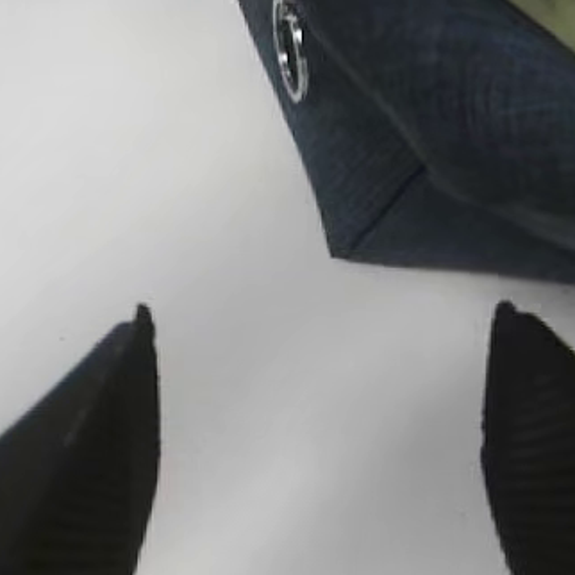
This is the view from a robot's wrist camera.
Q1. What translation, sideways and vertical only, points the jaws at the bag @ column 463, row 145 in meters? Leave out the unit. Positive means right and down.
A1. [0.024, -0.017]

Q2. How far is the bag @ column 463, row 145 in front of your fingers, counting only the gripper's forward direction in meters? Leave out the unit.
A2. 0.033

